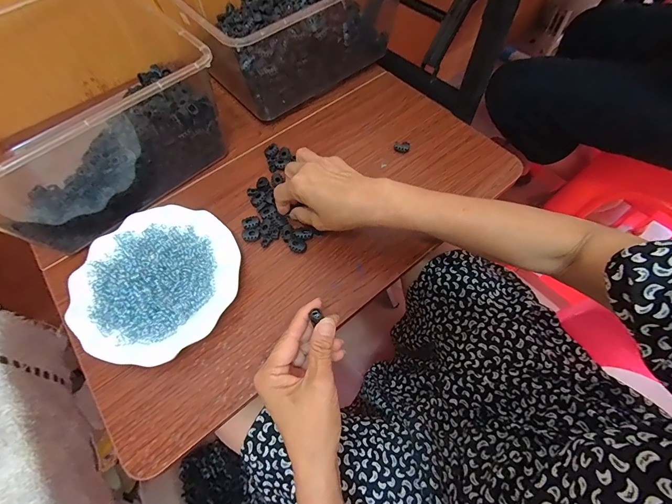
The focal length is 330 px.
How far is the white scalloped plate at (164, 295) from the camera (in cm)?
37.6
